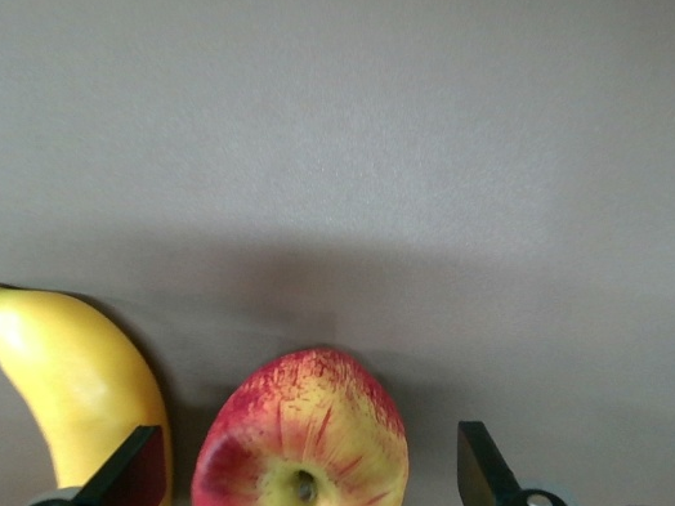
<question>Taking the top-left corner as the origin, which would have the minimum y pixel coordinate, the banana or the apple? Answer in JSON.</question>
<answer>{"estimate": "the banana"}</answer>
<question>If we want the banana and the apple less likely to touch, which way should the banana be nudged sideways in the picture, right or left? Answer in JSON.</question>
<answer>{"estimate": "left"}</answer>
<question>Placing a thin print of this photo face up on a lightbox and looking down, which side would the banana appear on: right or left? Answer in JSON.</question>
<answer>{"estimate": "left"}</answer>
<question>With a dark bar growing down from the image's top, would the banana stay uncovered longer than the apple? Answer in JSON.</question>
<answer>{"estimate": "no"}</answer>
